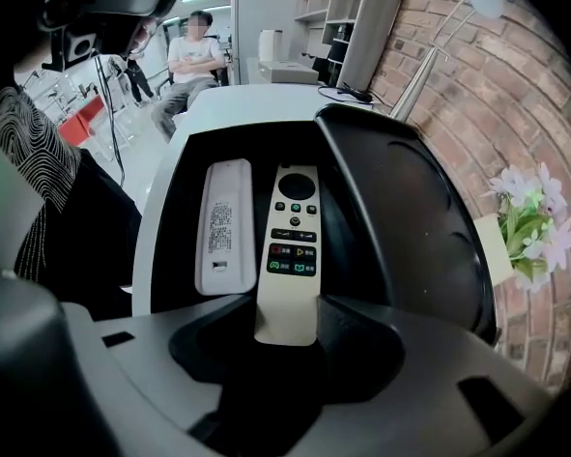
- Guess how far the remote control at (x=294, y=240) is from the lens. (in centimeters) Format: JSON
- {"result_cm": 11.3}
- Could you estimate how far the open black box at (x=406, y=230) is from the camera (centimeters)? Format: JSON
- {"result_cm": 7.9}
